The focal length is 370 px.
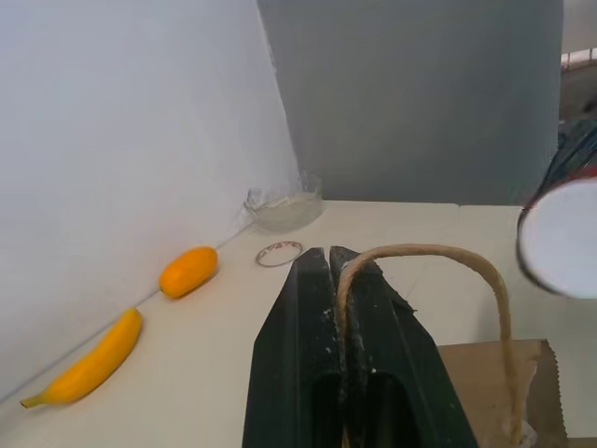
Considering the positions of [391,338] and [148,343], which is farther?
[148,343]

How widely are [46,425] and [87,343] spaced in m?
0.160

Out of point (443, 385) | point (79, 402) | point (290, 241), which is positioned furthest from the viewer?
point (290, 241)

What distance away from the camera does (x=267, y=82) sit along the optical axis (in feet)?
2.867

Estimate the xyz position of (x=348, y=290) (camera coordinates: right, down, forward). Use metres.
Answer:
(0.009, 0.012, 0.070)

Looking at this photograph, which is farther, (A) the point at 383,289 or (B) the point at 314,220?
(B) the point at 314,220

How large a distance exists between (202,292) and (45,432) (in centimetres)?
26.5

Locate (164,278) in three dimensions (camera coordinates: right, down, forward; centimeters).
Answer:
(-22.0, 8.3, 61.0)

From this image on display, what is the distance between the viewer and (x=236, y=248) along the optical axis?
2.384 ft

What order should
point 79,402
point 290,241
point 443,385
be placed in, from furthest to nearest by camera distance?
point 290,241
point 79,402
point 443,385

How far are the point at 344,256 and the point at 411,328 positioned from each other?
2.3 cm

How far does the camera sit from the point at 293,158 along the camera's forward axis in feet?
3.200

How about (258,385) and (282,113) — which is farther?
(282,113)

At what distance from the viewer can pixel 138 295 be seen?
0.640m

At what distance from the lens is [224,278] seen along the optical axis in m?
0.637

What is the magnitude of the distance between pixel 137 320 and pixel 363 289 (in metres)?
0.554

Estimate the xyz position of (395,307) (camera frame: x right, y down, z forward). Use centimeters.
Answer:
(1.8, 1.5, 6.8)

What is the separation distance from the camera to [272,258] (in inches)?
25.97

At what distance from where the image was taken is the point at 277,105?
0.913 meters

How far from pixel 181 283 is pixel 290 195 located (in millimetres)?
381

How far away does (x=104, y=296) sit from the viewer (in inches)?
23.61

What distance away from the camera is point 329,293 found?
0.071 meters

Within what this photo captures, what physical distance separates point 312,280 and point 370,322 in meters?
0.015
